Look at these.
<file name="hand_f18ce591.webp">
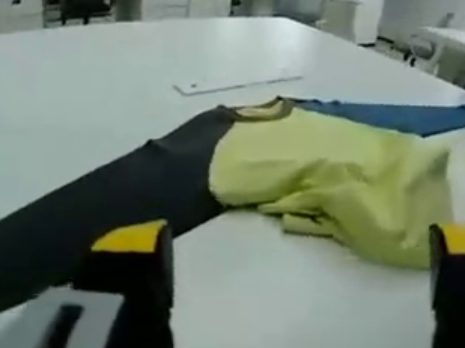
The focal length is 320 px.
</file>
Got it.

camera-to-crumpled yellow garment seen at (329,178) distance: 31 cm
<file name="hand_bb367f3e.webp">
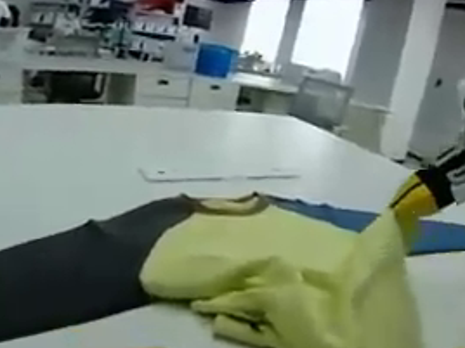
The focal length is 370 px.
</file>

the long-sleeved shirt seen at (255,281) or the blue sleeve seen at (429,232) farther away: the blue sleeve
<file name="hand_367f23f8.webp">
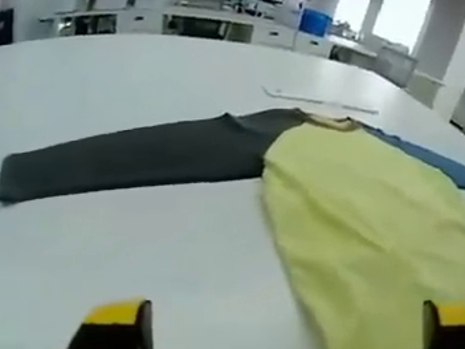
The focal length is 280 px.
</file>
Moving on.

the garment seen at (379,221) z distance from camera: 27 cm
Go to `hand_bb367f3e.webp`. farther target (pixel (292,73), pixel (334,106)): pixel (292,73)
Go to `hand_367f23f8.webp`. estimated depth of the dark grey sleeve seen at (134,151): 32 cm
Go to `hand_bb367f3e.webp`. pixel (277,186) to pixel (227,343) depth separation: 36 cm
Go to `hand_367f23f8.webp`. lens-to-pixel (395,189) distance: 33 cm
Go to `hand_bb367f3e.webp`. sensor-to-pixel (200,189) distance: 56 cm
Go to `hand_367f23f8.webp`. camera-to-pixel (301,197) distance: 29 cm
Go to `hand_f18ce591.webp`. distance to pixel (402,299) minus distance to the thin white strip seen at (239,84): -36 cm
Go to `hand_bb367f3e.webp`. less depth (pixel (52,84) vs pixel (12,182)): pixel (12,182)
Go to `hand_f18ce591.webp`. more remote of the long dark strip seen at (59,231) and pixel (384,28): pixel (384,28)
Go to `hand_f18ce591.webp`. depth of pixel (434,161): 30 cm
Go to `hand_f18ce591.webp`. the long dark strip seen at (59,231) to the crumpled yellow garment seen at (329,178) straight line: 28 cm
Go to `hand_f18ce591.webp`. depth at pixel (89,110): 47 cm
